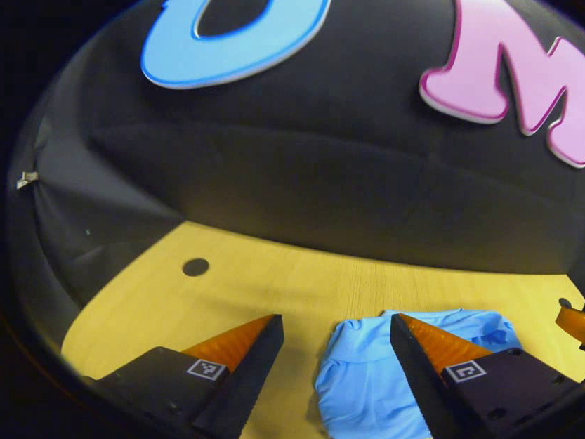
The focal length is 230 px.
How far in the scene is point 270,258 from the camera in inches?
16.42

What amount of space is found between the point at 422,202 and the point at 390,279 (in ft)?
0.572

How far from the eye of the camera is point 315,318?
292mm

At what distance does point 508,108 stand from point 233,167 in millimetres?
393

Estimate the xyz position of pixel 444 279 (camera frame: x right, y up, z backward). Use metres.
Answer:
(0.285, -0.136, -0.345)

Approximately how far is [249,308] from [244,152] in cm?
25.5

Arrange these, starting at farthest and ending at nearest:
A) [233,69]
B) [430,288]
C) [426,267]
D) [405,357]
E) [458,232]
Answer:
[426,267] > [430,288] > [458,232] > [233,69] > [405,357]

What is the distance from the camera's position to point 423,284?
0.342 m

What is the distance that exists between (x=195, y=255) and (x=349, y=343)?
328 mm

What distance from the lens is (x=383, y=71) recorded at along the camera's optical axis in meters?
0.177

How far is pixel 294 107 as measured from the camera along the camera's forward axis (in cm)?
23.8

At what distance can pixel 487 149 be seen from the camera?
0.611 ft

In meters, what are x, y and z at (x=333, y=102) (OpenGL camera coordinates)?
(0.040, 0.151, -0.220)

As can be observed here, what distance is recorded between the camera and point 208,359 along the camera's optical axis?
8.1 cm

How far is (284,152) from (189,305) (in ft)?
0.956

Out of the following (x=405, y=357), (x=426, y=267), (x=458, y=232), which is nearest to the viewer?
(x=405, y=357)

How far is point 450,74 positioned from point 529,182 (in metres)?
0.217

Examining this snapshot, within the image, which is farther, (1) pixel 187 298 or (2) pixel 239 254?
(2) pixel 239 254

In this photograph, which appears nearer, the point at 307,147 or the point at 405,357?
the point at 405,357

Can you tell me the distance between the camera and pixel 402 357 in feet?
0.325

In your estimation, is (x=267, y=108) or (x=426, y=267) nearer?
(x=267, y=108)

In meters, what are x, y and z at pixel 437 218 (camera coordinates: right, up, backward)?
(0.214, 0.002, -0.283)

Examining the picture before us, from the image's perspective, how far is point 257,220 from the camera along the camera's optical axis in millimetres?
410
